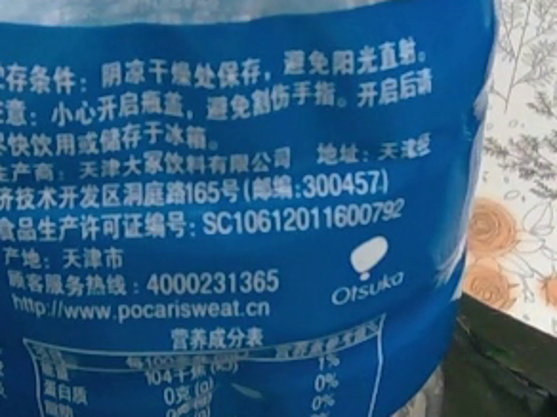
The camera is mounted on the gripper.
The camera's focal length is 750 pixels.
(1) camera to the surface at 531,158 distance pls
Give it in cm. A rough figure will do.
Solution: approximately 48 cm
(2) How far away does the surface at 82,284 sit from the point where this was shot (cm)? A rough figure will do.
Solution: approximately 6 cm
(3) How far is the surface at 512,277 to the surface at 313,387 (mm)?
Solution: approximately 389 mm
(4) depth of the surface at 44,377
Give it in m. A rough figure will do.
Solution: approximately 0.06 m
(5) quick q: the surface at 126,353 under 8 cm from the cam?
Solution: yes
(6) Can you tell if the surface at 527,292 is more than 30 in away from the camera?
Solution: no
